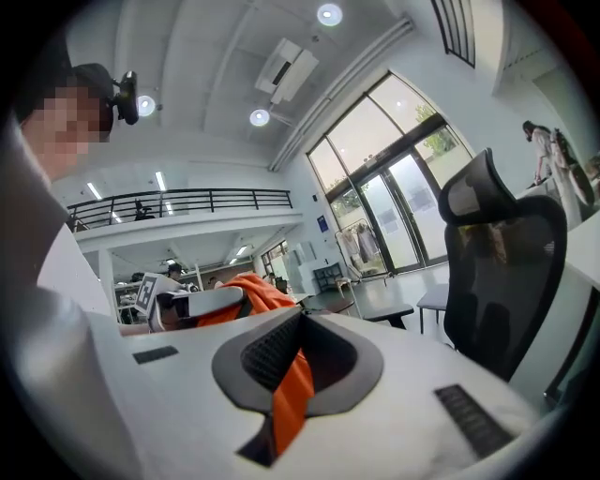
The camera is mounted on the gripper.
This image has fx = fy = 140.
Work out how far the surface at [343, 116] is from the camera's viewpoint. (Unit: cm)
315.2 cm
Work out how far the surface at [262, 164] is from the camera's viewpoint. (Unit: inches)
184.6 in
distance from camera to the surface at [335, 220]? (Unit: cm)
389.6 cm
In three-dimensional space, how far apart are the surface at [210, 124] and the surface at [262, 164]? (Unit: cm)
220.0 cm
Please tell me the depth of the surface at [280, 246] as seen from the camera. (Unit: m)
6.273 m
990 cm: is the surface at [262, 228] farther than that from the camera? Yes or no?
no
